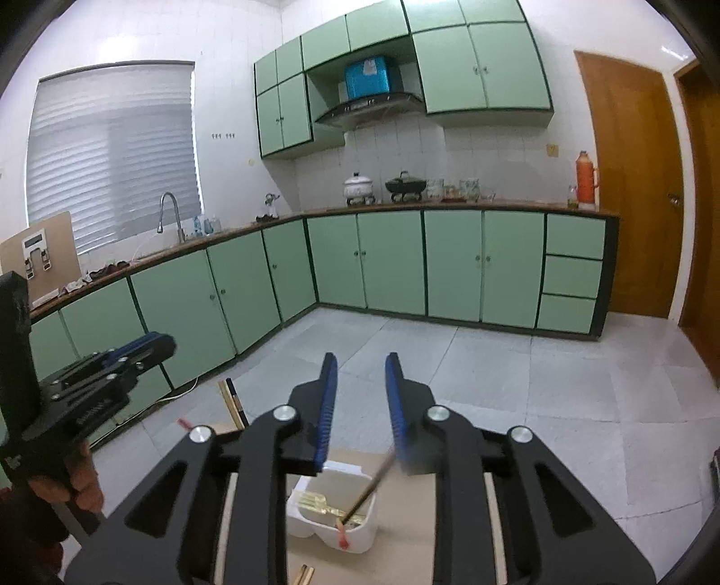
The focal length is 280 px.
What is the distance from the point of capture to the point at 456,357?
1.427 m

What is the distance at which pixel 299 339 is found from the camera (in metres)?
1.841

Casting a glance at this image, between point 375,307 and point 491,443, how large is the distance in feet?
6.434

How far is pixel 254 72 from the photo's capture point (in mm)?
1848

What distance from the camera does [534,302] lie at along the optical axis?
138.8 centimetres

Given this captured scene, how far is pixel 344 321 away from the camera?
202.4 centimetres

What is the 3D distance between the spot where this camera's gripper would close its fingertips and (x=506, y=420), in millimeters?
1123

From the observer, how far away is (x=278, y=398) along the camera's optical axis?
127.6 centimetres

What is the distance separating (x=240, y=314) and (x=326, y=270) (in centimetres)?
78.1

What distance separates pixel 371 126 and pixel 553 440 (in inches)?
96.15

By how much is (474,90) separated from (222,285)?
6.165 feet

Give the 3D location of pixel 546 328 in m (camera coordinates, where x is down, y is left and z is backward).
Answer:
(0.204, -1.119, -1.396)

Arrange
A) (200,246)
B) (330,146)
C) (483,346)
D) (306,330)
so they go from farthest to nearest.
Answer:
(330,146) → (306,330) → (483,346) → (200,246)

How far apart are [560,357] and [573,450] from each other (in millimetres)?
654

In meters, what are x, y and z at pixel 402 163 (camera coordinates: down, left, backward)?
(-1.052, -0.333, -2.028)

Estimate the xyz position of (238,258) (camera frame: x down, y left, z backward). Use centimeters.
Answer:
(-22.1, 75.3, -156.3)

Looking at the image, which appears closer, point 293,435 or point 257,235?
point 293,435

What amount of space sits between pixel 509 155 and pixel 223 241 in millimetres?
1986

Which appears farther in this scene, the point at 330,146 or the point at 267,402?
the point at 330,146

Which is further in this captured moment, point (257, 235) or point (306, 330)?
point (306, 330)

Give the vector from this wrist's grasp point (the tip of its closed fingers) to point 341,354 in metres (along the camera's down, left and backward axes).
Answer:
(0.317, 0.117, -1.468)

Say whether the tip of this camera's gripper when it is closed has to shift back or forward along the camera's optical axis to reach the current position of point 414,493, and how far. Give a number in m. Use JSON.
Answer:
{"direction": "forward", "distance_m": 0.182}

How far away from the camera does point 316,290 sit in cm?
226.9

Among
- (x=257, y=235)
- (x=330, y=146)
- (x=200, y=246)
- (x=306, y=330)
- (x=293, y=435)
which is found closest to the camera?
(x=293, y=435)

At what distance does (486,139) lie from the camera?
162.1 cm

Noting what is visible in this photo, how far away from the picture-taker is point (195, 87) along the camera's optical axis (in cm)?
145.5

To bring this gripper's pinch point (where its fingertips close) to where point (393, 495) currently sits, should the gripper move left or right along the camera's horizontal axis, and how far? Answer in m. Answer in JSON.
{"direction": "right", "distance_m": 0.044}
